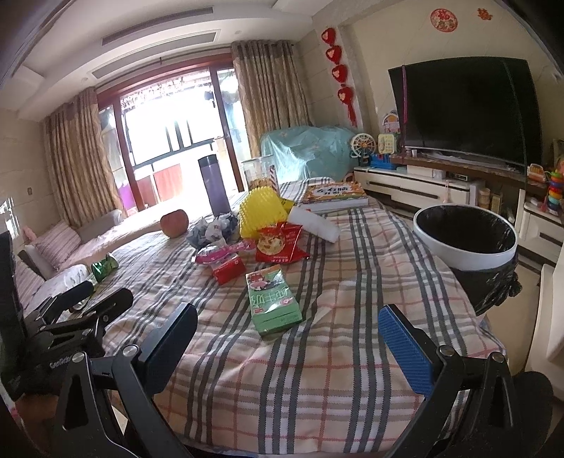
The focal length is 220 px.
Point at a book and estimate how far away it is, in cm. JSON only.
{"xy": [335, 196], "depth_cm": 51.4}
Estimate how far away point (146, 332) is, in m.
0.24
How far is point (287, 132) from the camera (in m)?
2.34
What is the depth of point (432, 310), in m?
0.18
